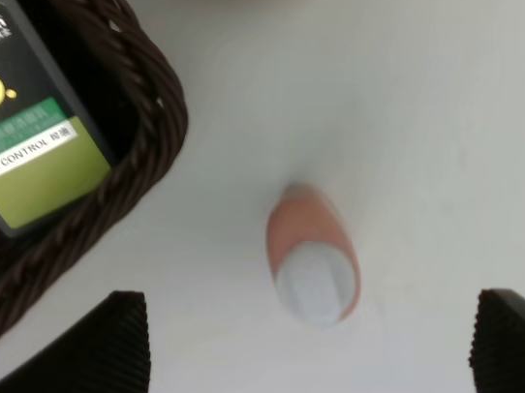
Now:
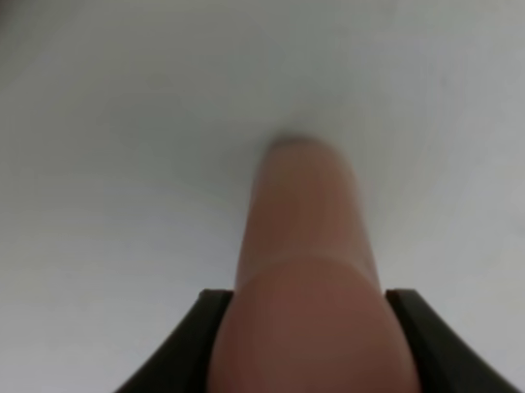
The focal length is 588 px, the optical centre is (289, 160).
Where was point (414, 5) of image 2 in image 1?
[362, 110]
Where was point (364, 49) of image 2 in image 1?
[343, 134]
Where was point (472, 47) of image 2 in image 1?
[395, 125]
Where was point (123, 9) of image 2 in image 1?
[227, 134]
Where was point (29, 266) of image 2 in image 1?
[191, 273]
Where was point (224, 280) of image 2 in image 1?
[292, 267]
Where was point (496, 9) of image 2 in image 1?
[401, 105]
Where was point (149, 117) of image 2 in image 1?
[244, 183]
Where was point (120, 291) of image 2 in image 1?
[238, 281]
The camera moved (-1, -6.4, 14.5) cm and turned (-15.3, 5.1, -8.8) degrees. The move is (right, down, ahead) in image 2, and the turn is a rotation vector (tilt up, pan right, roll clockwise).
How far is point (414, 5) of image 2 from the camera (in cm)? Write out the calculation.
Same point in image 1: (362, 110)
Lens distortion: small
With the camera's turn undone = (362, 110) rotated by (15.3, -5.1, 8.8) degrees = (332, -46)
Parallax in x = 332 - 414 = -82 px
Pixels from centre = 332 - 289 = 43 px
Depth = (focal length × move right - pixels from centre × move ahead) / parallax = (588 × (-1) - 43 × 14.5) / (-82) = (-588 - 623.5) / (-82) = -1211.5 / (-82) = 14.8 cm
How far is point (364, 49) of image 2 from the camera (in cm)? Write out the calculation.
Same point in image 1: (343, 134)
Lens distortion: small
With the camera's turn undone = (343, 134) rotated by (15.3, -5.1, 8.8) degrees = (308, -23)
Parallax in y = -23 - 49 = -72 px
Pixels from centre = -23 - 160 = -183 px
Depth = (focal length × move down - pixels from centre × move ahead) / parallax = (588 × (-6.4) - (-183) × 14.5) / (-72) = (-3763.2 - (-2653.5)) / (-72) = -1109.7 / (-72) = 15.4 cm
